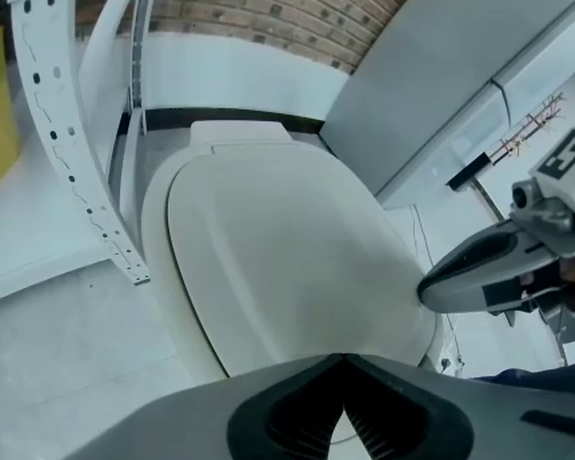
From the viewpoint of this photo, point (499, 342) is 714 millimeters away.
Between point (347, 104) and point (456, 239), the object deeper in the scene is point (456, 239).
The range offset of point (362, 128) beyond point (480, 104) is 430 millimeters.
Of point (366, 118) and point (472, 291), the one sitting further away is point (366, 118).
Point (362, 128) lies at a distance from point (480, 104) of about 500 millimeters.
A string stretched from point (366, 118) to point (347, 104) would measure 143 millimeters.
